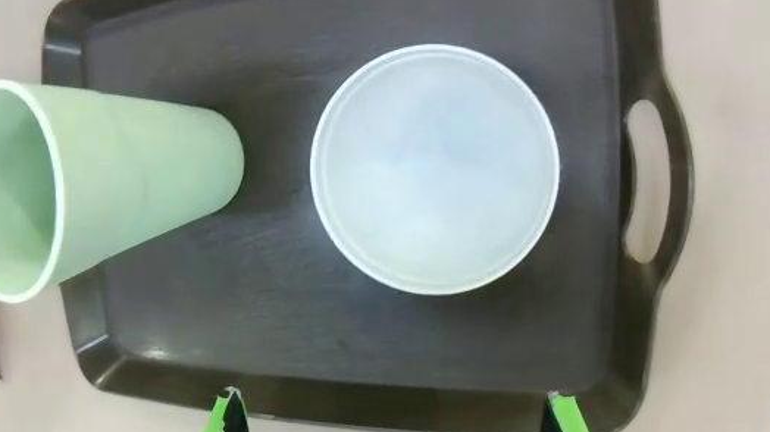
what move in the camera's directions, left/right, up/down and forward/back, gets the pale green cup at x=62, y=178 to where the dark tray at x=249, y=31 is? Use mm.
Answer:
27 to the right, then 111 up, then 138 forward
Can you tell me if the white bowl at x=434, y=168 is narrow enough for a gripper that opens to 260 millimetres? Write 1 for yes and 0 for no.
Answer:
1
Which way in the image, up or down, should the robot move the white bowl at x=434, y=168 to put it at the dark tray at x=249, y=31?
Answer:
up
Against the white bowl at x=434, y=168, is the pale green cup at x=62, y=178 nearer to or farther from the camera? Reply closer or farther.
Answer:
closer
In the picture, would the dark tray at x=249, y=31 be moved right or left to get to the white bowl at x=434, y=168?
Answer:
right
